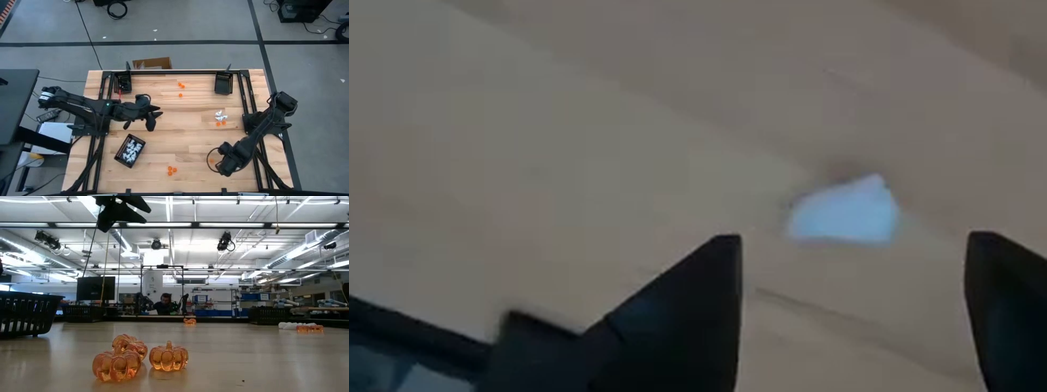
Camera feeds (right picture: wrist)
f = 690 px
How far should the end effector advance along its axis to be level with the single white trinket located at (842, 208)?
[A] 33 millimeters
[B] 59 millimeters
[B]
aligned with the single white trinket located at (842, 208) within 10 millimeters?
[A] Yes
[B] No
[B]
